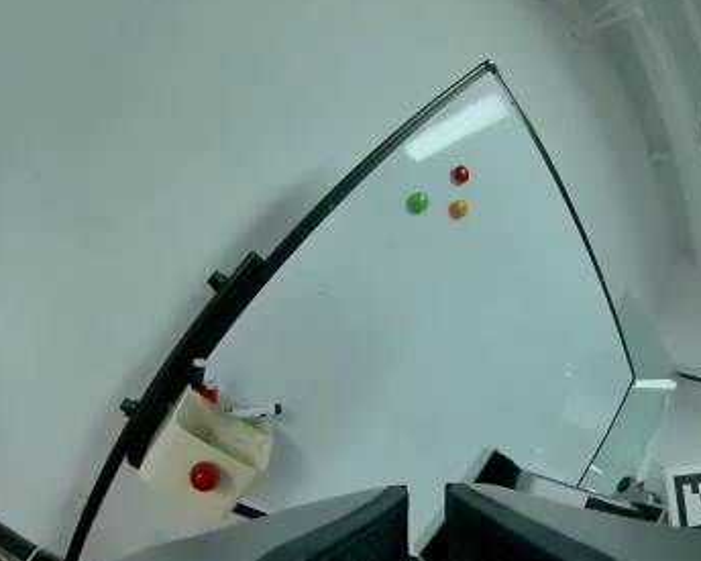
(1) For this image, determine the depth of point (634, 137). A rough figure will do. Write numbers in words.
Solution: One hundred thirty-five centimetres
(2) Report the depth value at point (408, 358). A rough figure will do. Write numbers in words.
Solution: Forty-seven centimetres
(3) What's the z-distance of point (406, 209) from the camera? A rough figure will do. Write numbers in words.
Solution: Forty-seven centimetres
